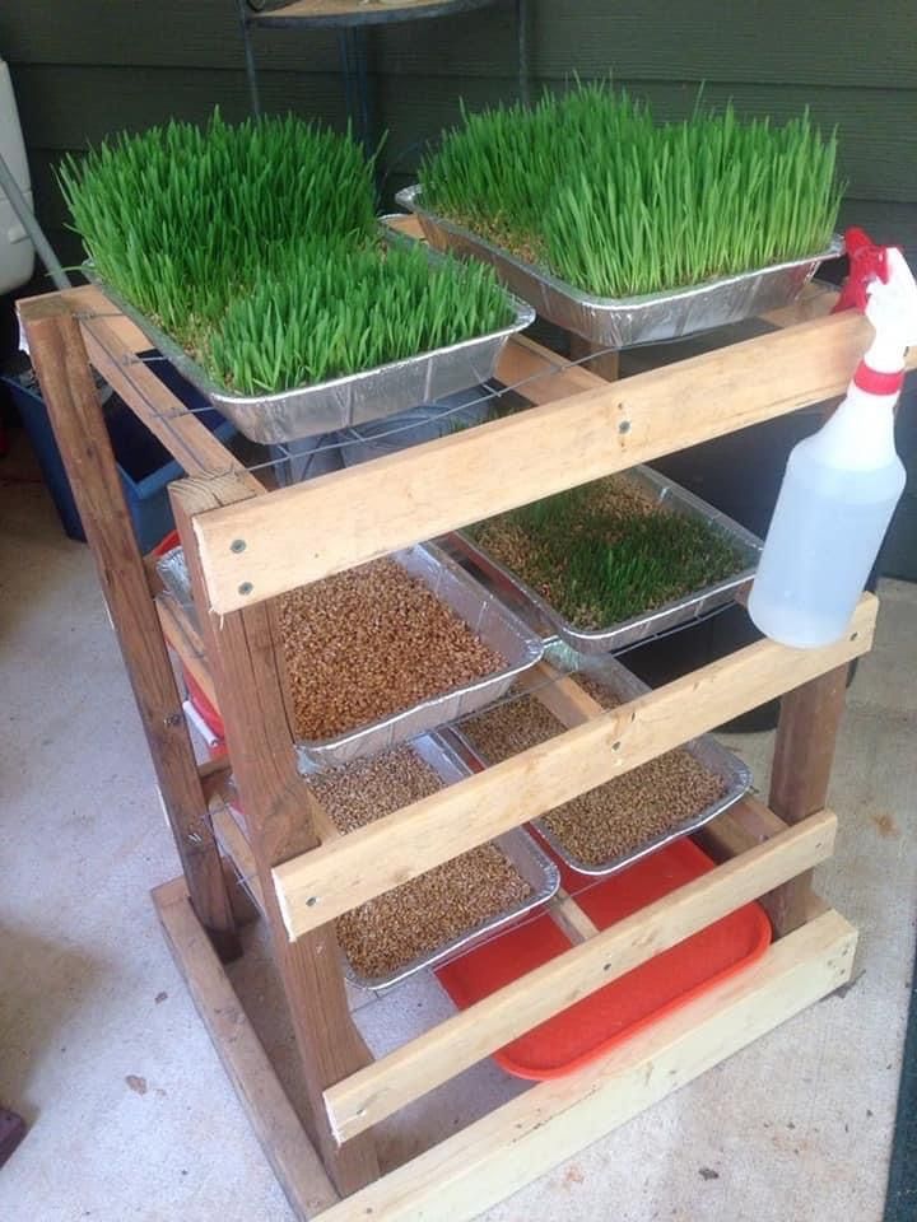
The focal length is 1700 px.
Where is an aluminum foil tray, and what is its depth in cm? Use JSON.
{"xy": [339, 392], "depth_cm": 122.6}
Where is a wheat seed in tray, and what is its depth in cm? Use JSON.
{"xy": [609, 802], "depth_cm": 181.9}
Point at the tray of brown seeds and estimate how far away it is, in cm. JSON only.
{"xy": [387, 651], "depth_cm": 156.6}
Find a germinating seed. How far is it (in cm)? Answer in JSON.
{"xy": [637, 190], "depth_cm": 131.5}
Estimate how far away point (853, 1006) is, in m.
1.815
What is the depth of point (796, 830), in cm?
166.3
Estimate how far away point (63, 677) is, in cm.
239.5
